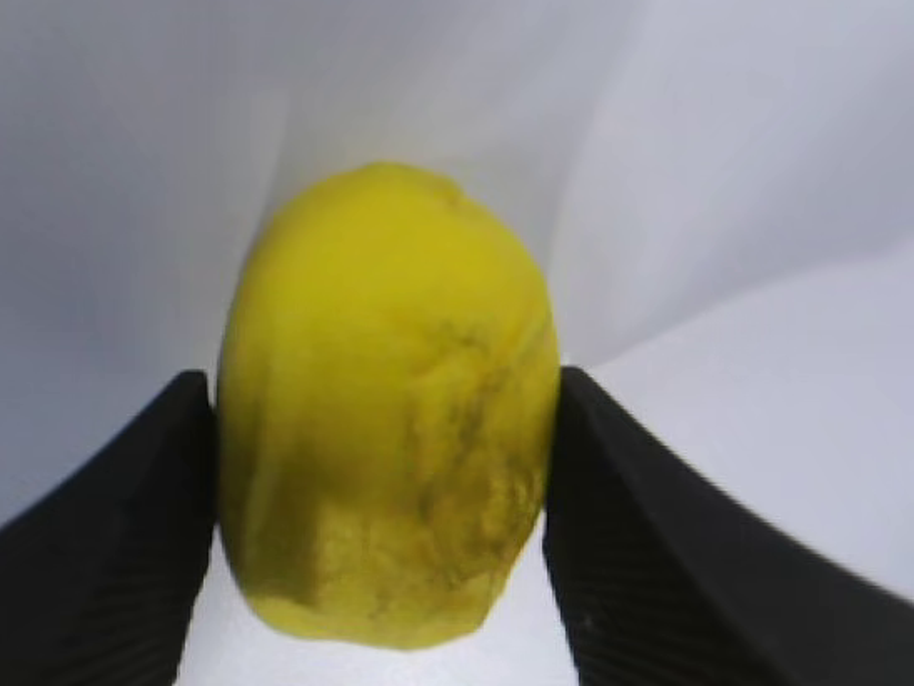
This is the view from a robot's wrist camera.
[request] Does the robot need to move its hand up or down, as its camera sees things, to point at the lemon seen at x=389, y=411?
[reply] Up.
